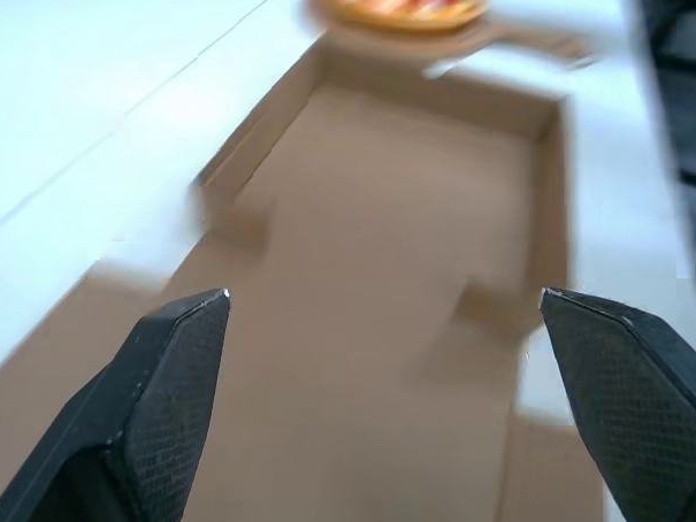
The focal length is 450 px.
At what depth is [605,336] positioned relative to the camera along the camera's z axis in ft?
0.253

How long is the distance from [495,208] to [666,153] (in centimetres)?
18.5

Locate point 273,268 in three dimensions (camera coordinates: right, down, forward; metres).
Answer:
(-0.041, 0.004, 0.249)

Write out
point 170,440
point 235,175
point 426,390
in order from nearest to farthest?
point 170,440
point 426,390
point 235,175

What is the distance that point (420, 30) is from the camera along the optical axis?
44.0cm

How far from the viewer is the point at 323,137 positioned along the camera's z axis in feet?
1.071

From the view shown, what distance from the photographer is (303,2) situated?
0.467 metres

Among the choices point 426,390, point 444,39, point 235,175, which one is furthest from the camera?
point 444,39

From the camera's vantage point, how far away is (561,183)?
27.5cm

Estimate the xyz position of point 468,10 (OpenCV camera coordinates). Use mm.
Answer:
(122, -253, 455)

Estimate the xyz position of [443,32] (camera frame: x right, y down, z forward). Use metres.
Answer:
(0.094, -0.225, 0.444)

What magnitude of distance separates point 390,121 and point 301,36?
0.148 meters

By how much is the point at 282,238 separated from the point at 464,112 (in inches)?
7.48

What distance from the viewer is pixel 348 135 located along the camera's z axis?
1.086ft

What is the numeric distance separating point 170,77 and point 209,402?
344mm

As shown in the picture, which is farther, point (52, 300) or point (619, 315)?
point (52, 300)

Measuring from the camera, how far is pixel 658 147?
1.204ft

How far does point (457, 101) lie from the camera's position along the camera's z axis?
0.352 metres

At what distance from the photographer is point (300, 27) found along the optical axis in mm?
434

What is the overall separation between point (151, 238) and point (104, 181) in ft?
0.201

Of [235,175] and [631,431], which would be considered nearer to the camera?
[631,431]

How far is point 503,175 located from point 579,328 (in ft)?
0.821

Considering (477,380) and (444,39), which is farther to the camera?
(444,39)
